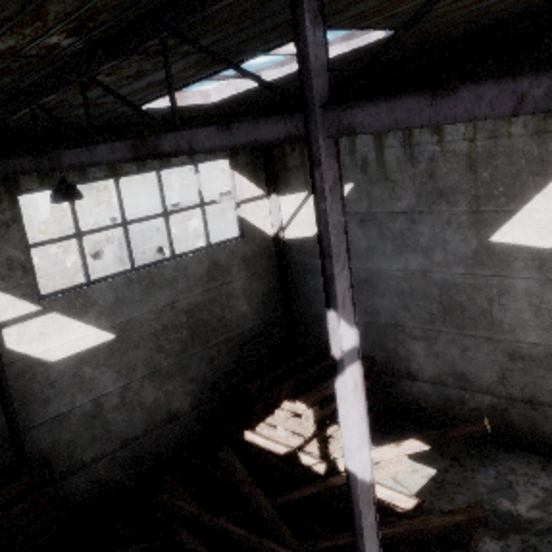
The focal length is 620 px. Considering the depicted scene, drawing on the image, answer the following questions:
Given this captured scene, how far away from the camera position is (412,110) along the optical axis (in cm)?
425

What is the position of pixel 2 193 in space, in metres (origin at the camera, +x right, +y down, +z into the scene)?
(-4.91, -1.47, 10.94)

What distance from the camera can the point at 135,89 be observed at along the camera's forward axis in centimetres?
942

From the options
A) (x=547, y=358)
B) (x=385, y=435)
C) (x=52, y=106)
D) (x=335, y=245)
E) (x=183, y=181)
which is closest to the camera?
(x=335, y=245)

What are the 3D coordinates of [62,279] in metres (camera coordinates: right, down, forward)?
(-7.91, 0.17, 22.51)

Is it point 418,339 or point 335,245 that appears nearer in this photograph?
point 335,245

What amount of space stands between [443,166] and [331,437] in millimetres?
6399

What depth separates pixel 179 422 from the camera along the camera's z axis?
1427cm

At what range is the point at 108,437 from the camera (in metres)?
12.9

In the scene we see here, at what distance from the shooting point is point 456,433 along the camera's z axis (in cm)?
1016

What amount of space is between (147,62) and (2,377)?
20.9 feet

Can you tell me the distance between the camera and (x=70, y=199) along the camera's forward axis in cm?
757

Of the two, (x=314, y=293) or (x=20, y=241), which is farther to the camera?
(x=314, y=293)

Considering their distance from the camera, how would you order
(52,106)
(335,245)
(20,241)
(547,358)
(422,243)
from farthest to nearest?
1. (422,243)
2. (547,358)
3. (20,241)
4. (52,106)
5. (335,245)

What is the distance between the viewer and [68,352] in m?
12.1

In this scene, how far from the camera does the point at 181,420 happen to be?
46.9ft

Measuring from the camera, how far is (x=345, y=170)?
1439 cm

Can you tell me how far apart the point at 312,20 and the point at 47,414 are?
975 centimetres

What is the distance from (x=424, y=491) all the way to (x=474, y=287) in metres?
4.28

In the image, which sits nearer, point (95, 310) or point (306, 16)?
point (306, 16)

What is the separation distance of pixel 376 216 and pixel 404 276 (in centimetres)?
151

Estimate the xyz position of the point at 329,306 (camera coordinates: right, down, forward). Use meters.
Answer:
(0.44, 0.26, 5.09)

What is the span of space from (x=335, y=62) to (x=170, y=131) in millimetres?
6094
